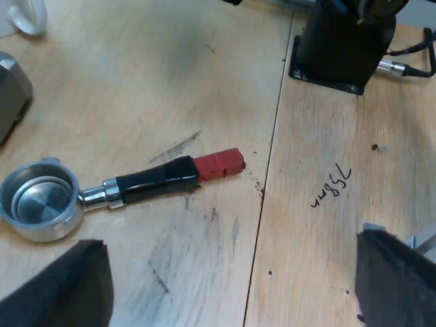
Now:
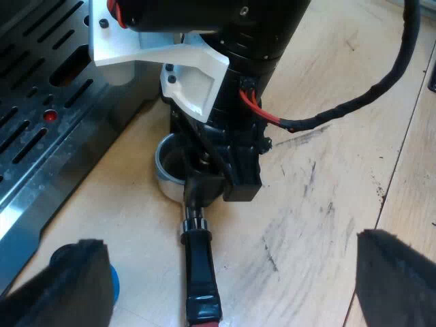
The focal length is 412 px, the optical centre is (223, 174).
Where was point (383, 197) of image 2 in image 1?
[262, 191]
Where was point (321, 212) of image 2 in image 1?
[205, 221]
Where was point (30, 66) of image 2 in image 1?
out of view
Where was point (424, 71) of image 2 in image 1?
[283, 60]
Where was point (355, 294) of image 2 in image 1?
[249, 294]
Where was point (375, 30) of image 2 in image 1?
[232, 28]
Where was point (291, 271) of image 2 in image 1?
[184, 289]
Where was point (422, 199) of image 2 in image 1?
[298, 185]
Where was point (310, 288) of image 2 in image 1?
[204, 301]
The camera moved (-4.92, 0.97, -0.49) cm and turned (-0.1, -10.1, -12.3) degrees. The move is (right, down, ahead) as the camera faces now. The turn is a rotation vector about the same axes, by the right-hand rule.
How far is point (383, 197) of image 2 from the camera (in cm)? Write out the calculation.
In image 1: (262, 191)
Lens distortion: small
Without the rotation = (262, 191) rotated by (0.1, 10.1, 12.3) degrees = (332, 207)
Disparity in x = 332 - 383 = -51 px
Pixels from centre = 332 - 223 = 109 px
Depth = (focal length * move right - pixels from centre * move ahead) / disparity = (412 * (-4.92) - 109 * (-0.49)) / (-51) = (-2027.04 - (-53.41)) / (-51) = -1973.63 / (-51) = 38.7 cm
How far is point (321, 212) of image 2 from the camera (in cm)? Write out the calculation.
In image 1: (205, 221)
Lens distortion: small
Without the rotation = (205, 221) rotated by (0.1, 10.1, 12.3) degrees = (268, 223)
Disparity in x = 268 - 321 = -53 px
Pixels from centre = 268 - 223 = 45 px
Depth = (focal length * move right - pixels from centre * move ahead) / disparity = (412 * (-4.92) - 45 * (-0.49)) / (-53) = (-2027.04 - (-22.05)) / (-53) = -2004.99 / (-53) = 37.8 cm
